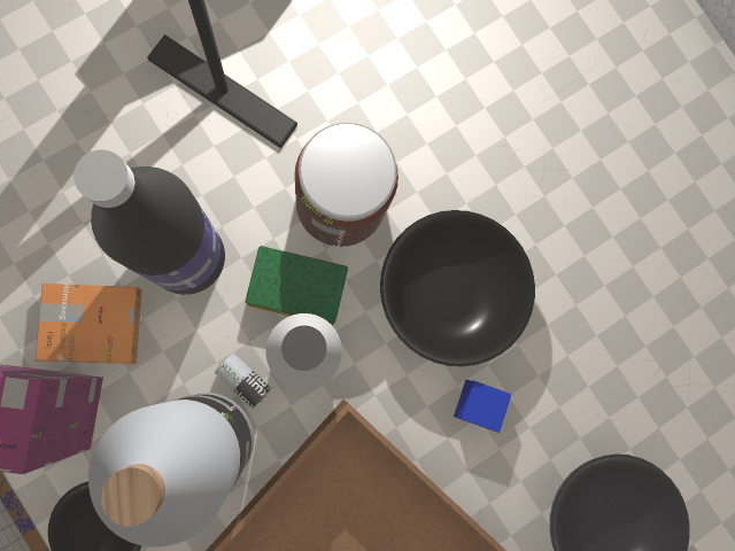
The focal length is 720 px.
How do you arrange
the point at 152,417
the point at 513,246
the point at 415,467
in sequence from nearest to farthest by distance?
the point at 152,417 → the point at 415,467 → the point at 513,246

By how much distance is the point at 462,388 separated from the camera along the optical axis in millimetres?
715

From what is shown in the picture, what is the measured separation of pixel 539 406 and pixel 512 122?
0.295 metres

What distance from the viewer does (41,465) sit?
0.551 m

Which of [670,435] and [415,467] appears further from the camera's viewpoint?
[670,435]

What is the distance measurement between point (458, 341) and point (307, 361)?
0.265m

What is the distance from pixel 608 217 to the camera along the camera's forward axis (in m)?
0.751

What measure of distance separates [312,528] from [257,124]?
15.59 inches

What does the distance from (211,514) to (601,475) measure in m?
0.416

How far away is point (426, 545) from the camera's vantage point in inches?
27.17

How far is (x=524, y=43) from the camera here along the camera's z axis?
0.768 metres

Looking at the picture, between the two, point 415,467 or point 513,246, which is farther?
point 513,246

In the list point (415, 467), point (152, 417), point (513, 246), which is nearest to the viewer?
point (152, 417)

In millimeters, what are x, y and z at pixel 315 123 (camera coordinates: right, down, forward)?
(-53, -155, 737)

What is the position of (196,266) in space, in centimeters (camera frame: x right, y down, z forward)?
(-14.0, -0.7, 59.4)

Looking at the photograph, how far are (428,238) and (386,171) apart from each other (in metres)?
0.126

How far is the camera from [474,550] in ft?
2.276

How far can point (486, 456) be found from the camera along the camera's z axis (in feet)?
2.326

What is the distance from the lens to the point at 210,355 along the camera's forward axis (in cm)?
69.8

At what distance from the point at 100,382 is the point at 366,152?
33.2 cm

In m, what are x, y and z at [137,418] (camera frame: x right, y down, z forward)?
(-0.144, 0.089, 0.452)

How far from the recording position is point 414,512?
2.274 feet

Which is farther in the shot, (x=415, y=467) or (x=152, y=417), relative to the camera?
(x=415, y=467)
